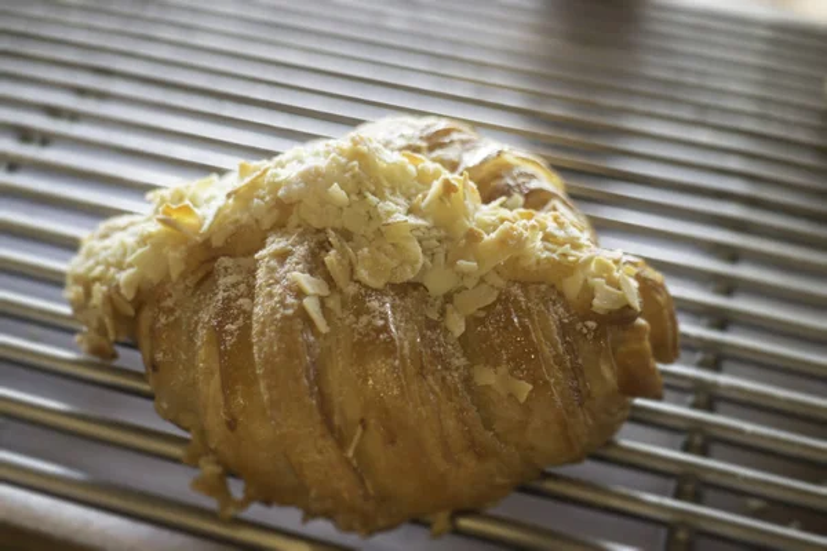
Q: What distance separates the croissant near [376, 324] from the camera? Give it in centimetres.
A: approx. 29 cm
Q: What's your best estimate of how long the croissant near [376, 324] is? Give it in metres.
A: approx. 0.14 m
